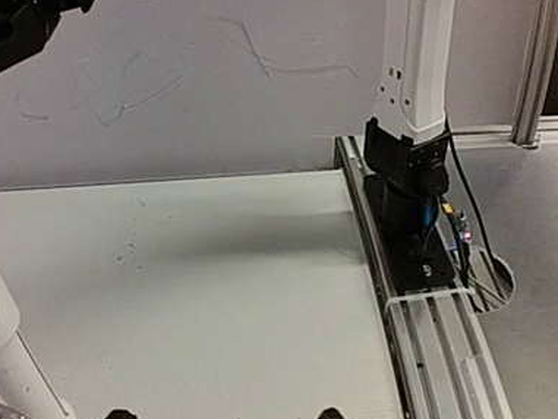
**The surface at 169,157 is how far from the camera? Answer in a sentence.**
From the lens, the surface at 169,157 is about 72 cm away.

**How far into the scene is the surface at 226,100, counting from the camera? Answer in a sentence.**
The depth at the surface at 226,100 is 67 cm.

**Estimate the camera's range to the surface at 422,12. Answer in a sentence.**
The depth of the surface at 422,12 is 40 cm.

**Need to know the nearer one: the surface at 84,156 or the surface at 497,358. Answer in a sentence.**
In the depth comparison of the surface at 84,156 and the surface at 497,358, the closer one is the surface at 497,358.

